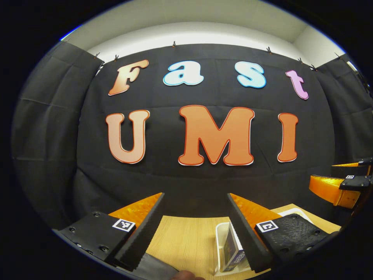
camera depth of pixel (112, 92): 58 centimetres
pixel (232, 108) depth estimate: 49 centimetres
shallower of pixel (191, 106) and pixel (94, 130): pixel (191, 106)
closest between pixel (242, 113) and pixel (112, 189): pixel (242, 113)
lens-to-pixel (287, 147) distance: 46 centimetres
pixel (287, 147) / pixel (112, 92) distance: 98 centimetres
point-to-point distance pixel (112, 189)–pixel (94, 130): 42 centimetres
